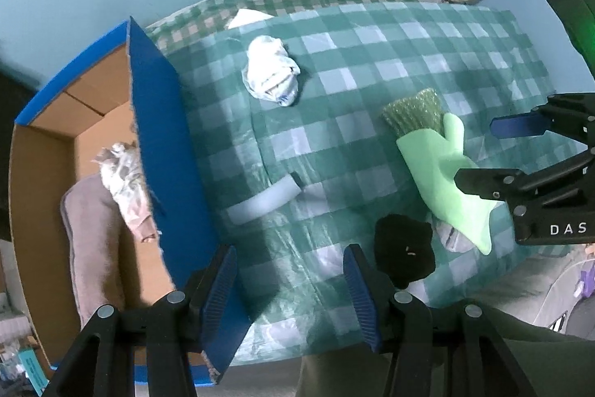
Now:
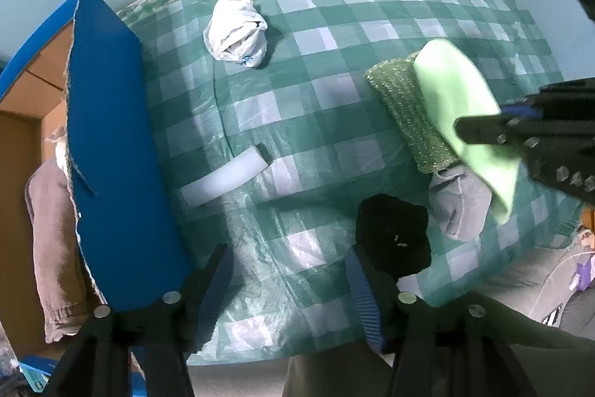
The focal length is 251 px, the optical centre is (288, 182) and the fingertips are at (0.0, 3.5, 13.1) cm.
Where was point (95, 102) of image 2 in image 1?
[156, 134]
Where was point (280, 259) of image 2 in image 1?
[311, 268]
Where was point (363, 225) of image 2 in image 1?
[379, 239]
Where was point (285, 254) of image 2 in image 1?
[315, 264]
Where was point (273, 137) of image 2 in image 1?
[304, 166]
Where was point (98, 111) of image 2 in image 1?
[159, 142]
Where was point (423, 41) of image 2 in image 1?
[429, 77]
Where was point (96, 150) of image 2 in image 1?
[162, 177]
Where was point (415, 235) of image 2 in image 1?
[422, 247]
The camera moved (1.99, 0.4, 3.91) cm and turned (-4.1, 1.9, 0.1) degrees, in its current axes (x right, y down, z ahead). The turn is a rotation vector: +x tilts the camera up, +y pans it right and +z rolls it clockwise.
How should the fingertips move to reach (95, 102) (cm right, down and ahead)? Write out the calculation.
Same point in image 1: (156, 134)
Lens distortion: too large to triangulate
Depth by eye ≈ 11.9 cm
Right of the camera ≈ -12.3 cm
Down from the camera ≈ -5.1 cm
Offset = (right, down, depth) − fingertips = (-12.3, -5.1, 11.9) − (0.0, 3.5, 13.1) = (-12.3, -8.6, -1.2) cm
If I closed now, would that point be between the fingertips? no
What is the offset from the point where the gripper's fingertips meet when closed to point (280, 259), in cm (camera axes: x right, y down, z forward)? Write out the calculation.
Same point in image 1: (311, 268)
Lens distortion: too large to triangulate
Depth by eye ≈ 18.8 cm
Right of the camera = (x − centre x) × depth ÷ focal length = (280 − 288) × 18.8 ÷ 251 = -0.6 cm
Down from the camera = (y − centre y) × depth ÷ focal length = (259 − 182) × 18.8 ÷ 251 = 5.8 cm
Offset = (right, down, depth) − fingertips = (-0.6, 5.8, 18.8) − (0.0, 3.5, 13.1) = (-0.6, 2.3, 5.7) cm
If I closed now, would that point be between the fingertips? no
